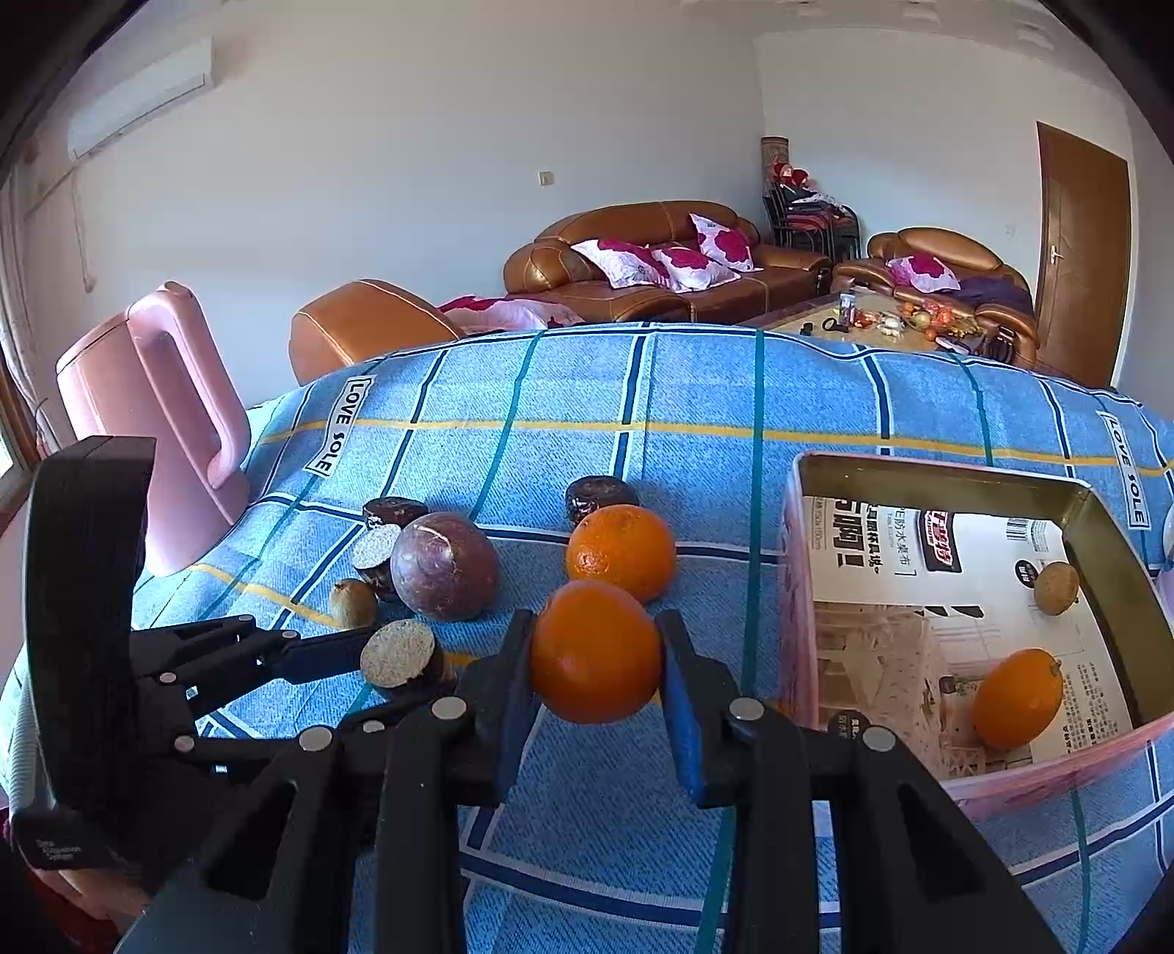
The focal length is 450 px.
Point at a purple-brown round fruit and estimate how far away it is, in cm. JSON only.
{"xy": [446, 568], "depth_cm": 17.4}
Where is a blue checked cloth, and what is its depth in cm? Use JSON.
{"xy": [596, 856], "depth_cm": 11.0}
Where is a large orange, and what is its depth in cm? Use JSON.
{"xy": [596, 643], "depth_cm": 9.9}
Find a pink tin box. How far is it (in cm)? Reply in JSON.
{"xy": [927, 492], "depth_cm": 18.1}
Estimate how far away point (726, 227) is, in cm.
263.9
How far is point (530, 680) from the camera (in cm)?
9.8
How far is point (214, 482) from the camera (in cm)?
27.2
